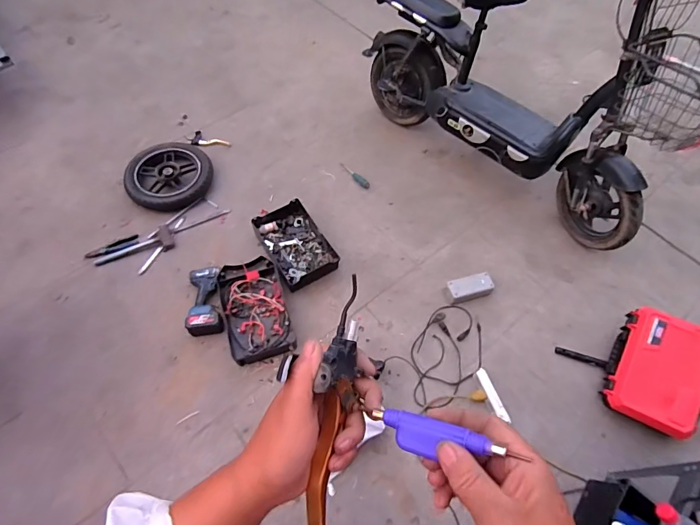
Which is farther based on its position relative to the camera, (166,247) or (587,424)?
(166,247)

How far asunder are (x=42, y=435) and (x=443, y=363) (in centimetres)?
121.6

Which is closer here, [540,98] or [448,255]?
[448,255]

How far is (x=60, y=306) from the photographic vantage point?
1.407m

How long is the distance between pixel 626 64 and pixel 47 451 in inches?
81.23

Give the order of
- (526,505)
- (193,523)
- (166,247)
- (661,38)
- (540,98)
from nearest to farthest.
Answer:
(526,505) → (193,523) → (661,38) → (166,247) → (540,98)

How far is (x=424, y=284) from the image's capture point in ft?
5.063

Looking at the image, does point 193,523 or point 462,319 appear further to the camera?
point 462,319

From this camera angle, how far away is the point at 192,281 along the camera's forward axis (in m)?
1.476

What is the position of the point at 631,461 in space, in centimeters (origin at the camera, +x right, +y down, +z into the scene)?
(83.5, 59.1, 123.8)

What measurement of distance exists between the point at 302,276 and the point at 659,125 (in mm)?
1201

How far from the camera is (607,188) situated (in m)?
1.496

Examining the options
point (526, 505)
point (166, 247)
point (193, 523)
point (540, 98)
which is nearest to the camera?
point (526, 505)

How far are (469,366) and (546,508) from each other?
1173 mm

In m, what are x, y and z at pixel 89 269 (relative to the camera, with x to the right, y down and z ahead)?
(-0.932, 0.024, 1.490)

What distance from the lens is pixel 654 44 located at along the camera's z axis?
3.979 feet

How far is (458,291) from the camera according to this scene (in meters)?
1.478

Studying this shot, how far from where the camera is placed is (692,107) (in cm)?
117.7

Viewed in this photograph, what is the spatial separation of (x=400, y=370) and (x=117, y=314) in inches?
37.37

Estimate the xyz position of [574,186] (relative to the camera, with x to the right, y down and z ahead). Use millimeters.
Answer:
(819, -278, 1520)

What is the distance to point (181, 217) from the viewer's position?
1.636 metres

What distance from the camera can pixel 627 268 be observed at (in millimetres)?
1588

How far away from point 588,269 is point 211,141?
1645 millimetres
